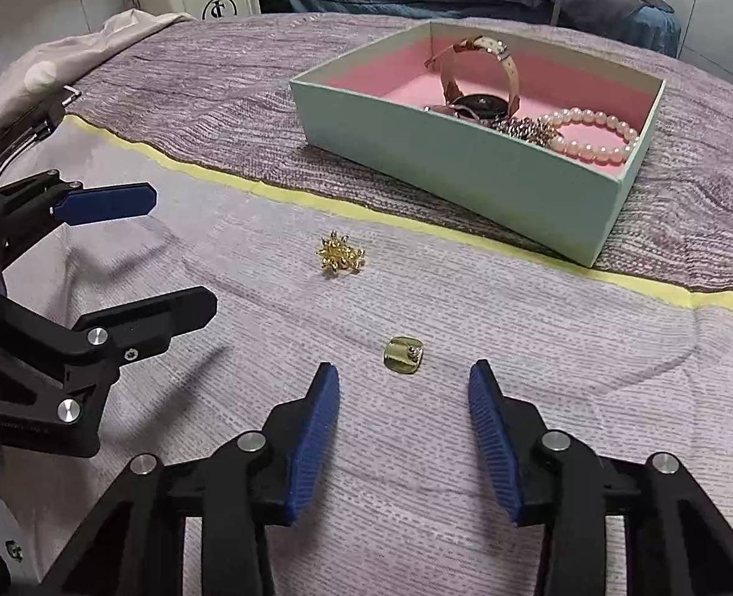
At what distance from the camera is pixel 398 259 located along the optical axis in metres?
0.163

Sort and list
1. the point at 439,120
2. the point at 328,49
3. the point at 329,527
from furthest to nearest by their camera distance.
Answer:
1. the point at 328,49
2. the point at 439,120
3. the point at 329,527

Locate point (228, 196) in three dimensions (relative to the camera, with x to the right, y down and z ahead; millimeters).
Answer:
(-87, -61, 220)

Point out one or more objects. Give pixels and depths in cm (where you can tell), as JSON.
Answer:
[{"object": "spiky gold flower earring", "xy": [340, 254], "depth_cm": 16.5}, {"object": "watch", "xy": [481, 101], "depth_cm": 22.4}, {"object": "pearl bracelet", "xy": [599, 136]}, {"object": "purple-grey cloth", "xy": [221, 104], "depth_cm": 30.2}, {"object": "mint-green box", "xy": [468, 177], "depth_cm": 16.1}, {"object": "pale cloth", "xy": [468, 504], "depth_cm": 10.0}]

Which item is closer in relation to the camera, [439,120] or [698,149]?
[439,120]

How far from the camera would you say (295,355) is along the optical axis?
0.144m

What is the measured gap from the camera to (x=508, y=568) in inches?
3.30

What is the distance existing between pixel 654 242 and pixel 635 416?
9.2 cm

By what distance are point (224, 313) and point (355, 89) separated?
0.182 meters

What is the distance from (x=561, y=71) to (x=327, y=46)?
27.9 cm

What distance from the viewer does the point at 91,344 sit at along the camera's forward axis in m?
0.089

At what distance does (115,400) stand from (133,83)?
1.578ft

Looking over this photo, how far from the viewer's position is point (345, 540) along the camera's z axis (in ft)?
0.326

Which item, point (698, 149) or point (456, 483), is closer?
point (456, 483)

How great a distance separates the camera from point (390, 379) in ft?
0.431

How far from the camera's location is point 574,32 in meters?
0.325

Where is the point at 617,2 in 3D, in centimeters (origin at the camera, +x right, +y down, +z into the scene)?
(50.3, -60.7, 46.8)

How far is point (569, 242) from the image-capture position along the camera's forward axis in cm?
14.2
